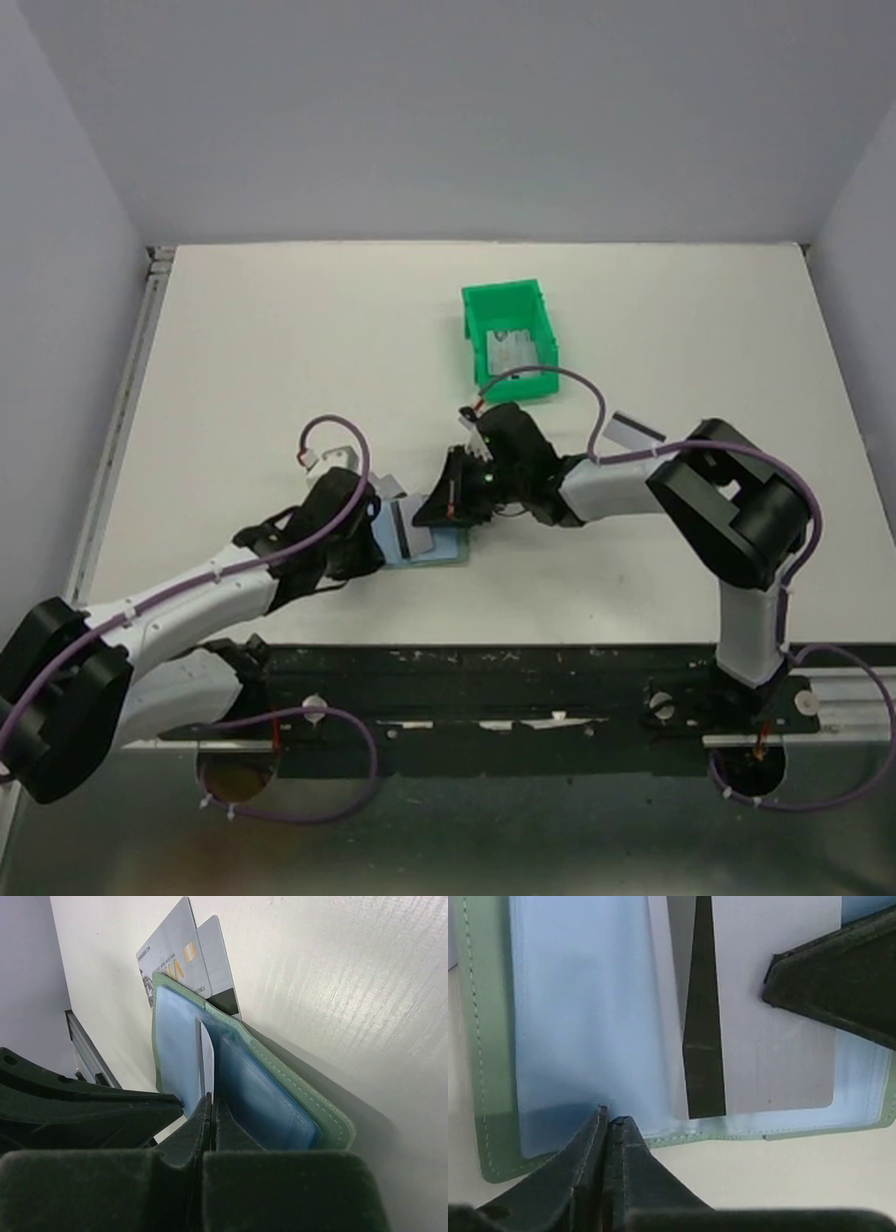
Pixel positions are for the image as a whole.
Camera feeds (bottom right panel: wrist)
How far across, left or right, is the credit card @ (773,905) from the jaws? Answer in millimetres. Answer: About 48 millimetres right.
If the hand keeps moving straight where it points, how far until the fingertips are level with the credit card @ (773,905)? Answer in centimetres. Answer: Around 4.4 centimetres to go.
